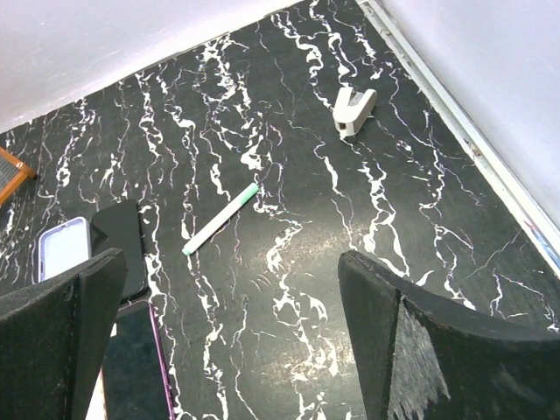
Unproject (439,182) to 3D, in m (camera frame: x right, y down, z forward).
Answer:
(0.175, -0.030, 0.434)

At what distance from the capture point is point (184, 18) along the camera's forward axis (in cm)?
64.4

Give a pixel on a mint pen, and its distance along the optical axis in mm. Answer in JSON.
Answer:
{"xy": [220, 219], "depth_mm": 467}

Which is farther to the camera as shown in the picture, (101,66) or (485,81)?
(101,66)

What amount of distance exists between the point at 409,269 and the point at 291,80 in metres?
0.32

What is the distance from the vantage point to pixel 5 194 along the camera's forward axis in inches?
22.04

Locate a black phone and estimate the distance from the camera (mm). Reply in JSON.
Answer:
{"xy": [122, 236], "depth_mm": 490}

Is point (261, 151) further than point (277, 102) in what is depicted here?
No

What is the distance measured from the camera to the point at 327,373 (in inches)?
14.25

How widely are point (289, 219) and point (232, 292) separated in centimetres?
10.8

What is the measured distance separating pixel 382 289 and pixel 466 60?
44.3 cm

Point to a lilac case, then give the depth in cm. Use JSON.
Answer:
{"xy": [64, 248], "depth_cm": 50.5}

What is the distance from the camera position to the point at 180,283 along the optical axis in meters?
0.44

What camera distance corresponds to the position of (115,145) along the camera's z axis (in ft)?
1.93

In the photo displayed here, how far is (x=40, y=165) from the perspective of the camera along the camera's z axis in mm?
609

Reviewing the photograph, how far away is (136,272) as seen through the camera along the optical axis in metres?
0.46

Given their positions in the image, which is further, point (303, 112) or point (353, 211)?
point (303, 112)

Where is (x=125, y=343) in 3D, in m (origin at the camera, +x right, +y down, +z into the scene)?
(-0.176, 0.152, 0.415)

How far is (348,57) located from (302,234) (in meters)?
0.29

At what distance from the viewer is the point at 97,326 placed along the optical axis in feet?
0.38
